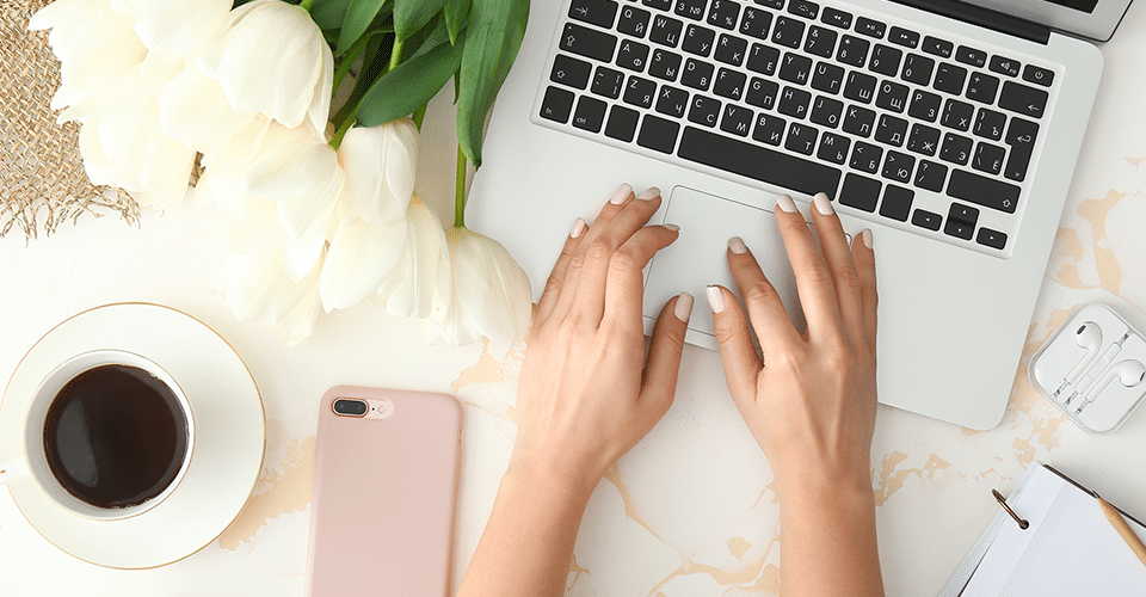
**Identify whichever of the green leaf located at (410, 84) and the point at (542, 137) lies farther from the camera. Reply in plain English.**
The point at (542, 137), I'd say.

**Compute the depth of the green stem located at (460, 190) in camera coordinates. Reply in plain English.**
Maybe 0.477 m.

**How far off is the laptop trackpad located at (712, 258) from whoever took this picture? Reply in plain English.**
About 0.530 m.

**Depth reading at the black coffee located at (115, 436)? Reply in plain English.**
0.507 m or so.

